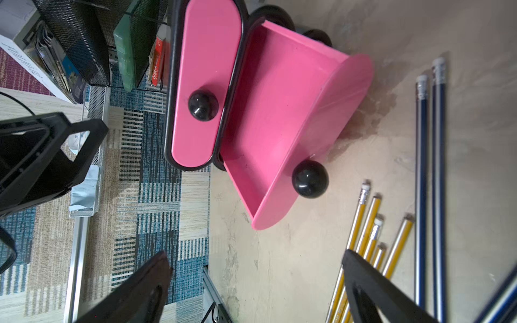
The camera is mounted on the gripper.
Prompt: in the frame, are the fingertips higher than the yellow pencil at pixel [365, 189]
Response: no

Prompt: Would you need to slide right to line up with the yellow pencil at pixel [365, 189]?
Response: yes

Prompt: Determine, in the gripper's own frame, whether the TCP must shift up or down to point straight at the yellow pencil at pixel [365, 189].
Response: down

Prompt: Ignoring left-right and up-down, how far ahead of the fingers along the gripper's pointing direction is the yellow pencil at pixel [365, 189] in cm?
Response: 9.6

